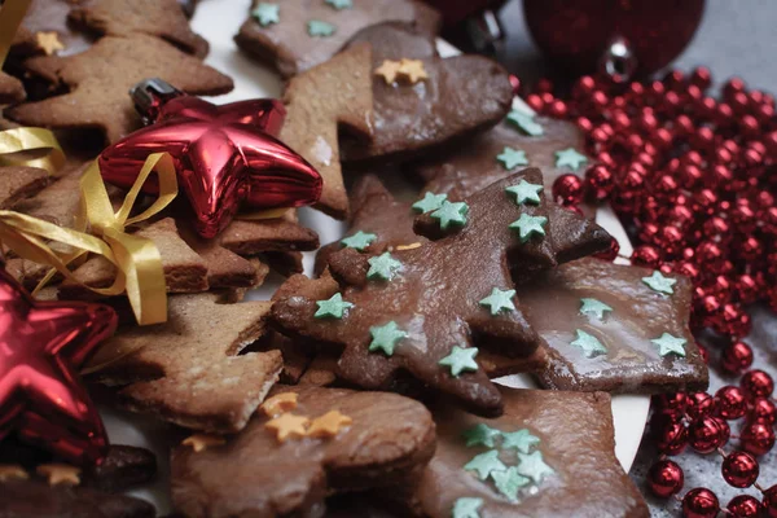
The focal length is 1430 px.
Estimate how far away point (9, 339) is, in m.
0.34
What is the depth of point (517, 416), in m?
0.36
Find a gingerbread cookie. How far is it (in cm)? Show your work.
Position in the image: (440, 293)
Endpoints: (290, 334), (591, 223)
Apparent size = √((591 − 290)² + (334 − 223)²) = 321 px
True size ≈ 8.1 cm
Distance from the camera = focal length × true size ÷ apparent size = 1430 × 8.1 ÷ 321 = 36.1 cm
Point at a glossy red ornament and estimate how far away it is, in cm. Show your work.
Position in the image: (215, 154)
Endpoints: (122, 139), (321, 185)
Apparent size = √((321 − 122)² + (185 − 139)²) = 204 px
True size ≈ 5.5 cm
Distance from the camera = focal length × true size ÷ apparent size = 1430 × 5.5 ÷ 204 = 38.6 cm
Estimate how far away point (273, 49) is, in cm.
45.1
